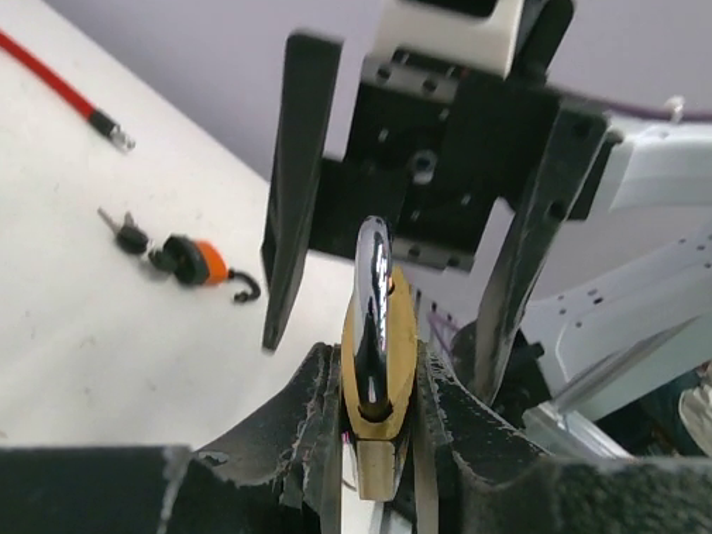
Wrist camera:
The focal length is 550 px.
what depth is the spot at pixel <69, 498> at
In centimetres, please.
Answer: 3.3 centimetres
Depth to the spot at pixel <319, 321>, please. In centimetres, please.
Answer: 56.1 centimetres
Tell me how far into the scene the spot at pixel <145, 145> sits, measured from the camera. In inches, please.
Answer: 23.2 inches
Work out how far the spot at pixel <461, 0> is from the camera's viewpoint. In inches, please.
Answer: 8.6 inches
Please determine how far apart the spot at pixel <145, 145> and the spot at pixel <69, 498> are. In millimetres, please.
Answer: 609 millimetres
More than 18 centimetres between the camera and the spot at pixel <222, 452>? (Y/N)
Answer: N
